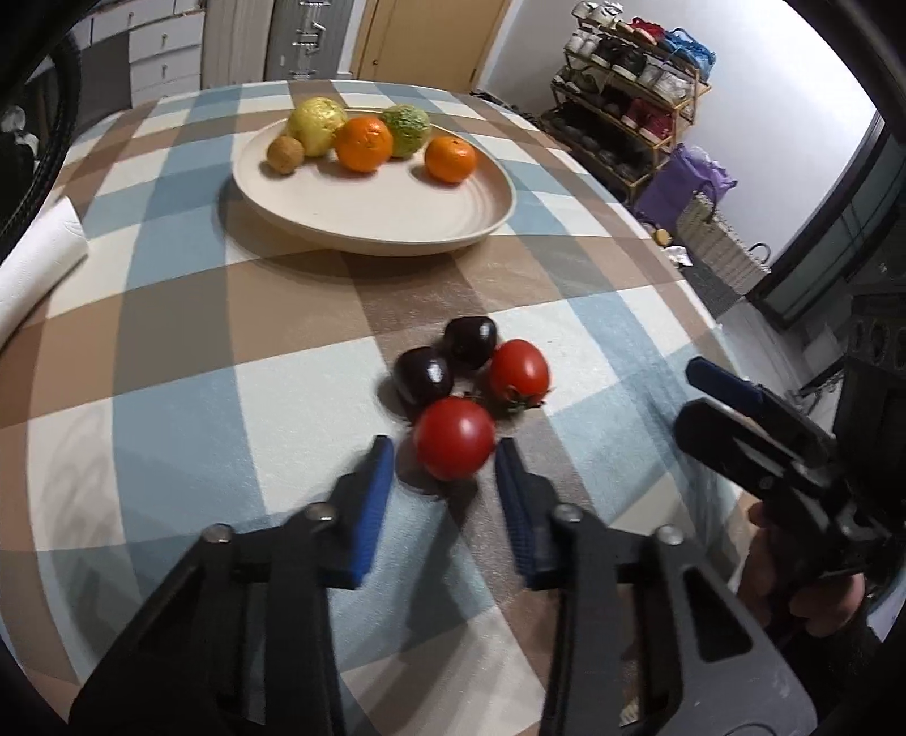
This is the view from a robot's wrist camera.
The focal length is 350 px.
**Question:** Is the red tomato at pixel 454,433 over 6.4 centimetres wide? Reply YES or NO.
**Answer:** NO

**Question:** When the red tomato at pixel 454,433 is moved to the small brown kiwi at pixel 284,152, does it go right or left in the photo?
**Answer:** left

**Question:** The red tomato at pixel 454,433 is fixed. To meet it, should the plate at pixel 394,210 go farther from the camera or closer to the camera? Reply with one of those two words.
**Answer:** closer

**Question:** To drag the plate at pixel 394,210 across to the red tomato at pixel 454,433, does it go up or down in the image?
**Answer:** down

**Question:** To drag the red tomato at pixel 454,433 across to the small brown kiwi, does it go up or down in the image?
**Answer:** up

